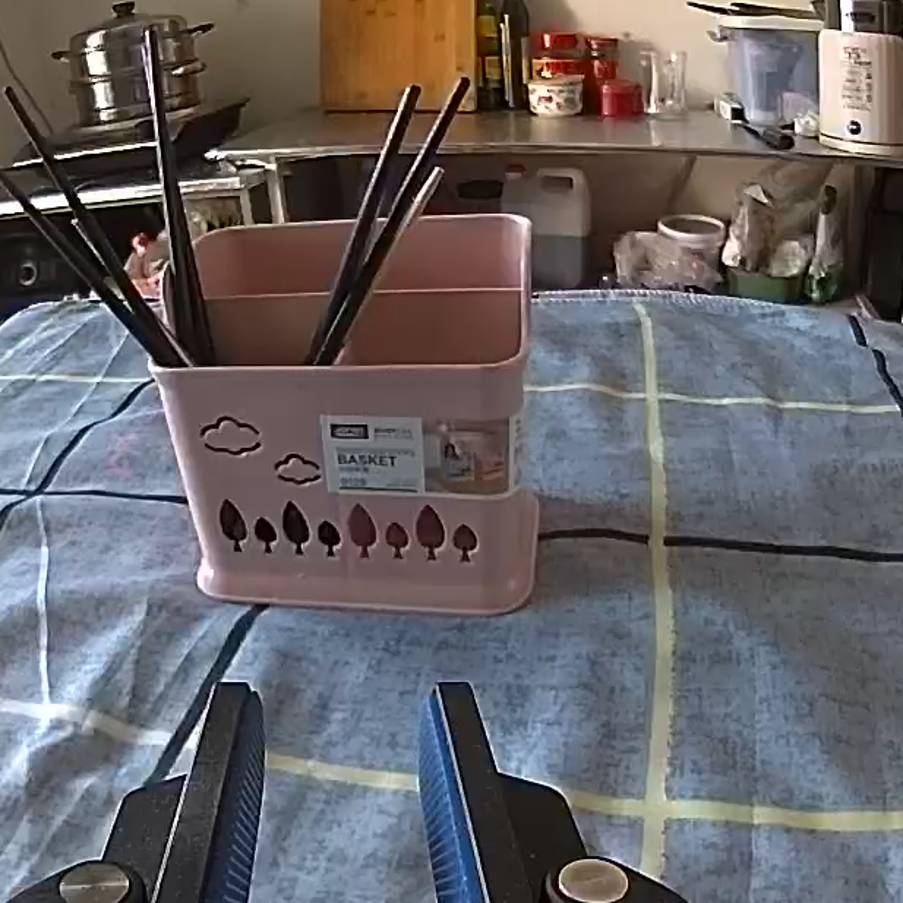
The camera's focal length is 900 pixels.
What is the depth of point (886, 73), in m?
0.99
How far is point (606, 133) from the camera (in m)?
1.26
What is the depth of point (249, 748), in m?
0.11
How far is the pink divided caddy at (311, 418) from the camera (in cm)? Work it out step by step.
Actual size ≈ 14.0 cm
Opposite edges: (167, 422), (521, 413)
Size in pixels = √((521 − 167)² + (422 − 413)²) = 354 px
Distance = focal length × actual size / size in pixels = 900 × 14.0 / 354 = 35.6 cm
